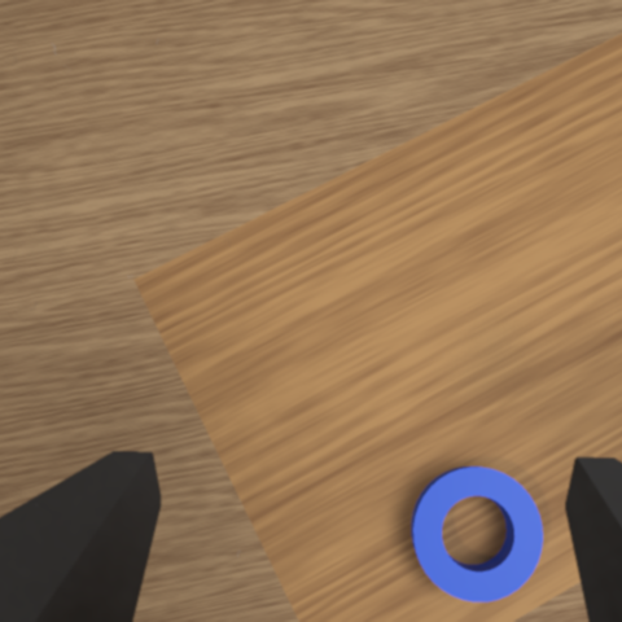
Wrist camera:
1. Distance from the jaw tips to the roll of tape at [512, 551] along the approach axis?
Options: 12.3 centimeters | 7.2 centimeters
12.3 centimeters
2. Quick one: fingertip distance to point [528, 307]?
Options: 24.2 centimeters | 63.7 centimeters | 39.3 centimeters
24.2 centimeters
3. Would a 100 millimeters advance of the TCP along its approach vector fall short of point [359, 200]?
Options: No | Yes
Yes
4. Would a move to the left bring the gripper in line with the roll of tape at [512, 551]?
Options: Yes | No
No
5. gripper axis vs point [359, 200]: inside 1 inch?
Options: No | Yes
No
